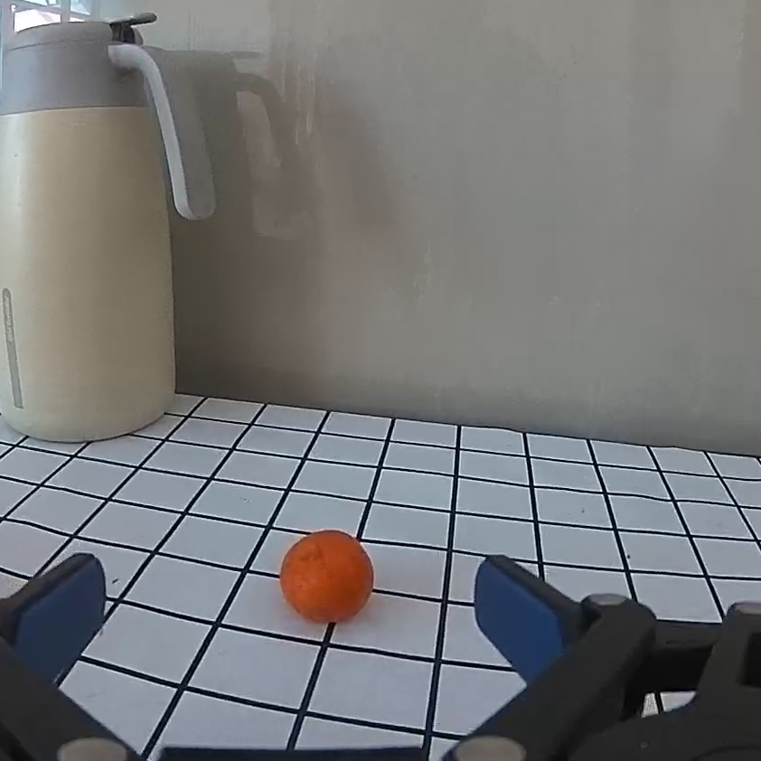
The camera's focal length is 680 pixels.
<question>How much distance separates the camera from the small orange located at (327, 579) in inches? Roughly is fine. Tell me briefly.</question>
<answer>It's roughly 11 inches from the lens.</answer>
<question>How about the small orange located at (327, 579), does it exceed 0.8 inches across?</question>
<answer>yes</answer>
<question>Say the depth of the cream thermos jug. [inches] Roughly is fine. Tell me briefly.</question>
<answer>The cream thermos jug sits about 15 inches away.</answer>
<question>What's the spatial distance between the small orange located at (327, 579) and the cream thermos jug located at (96, 122) in inches? Roughly is fine. Tell me briefly.</question>
<answer>Somewhere around 12 inches.</answer>
